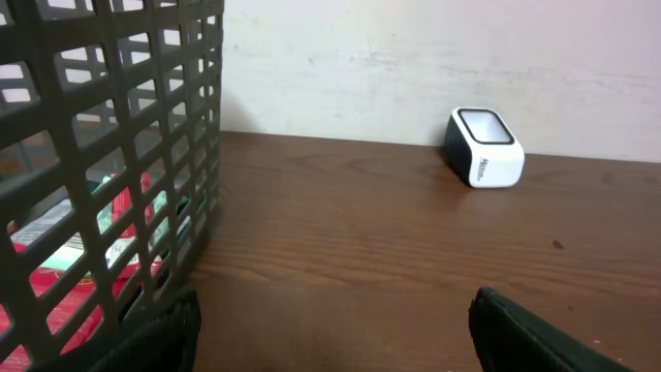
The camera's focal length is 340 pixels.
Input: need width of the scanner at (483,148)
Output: 123 mm
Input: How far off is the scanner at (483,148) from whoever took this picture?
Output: 482 mm
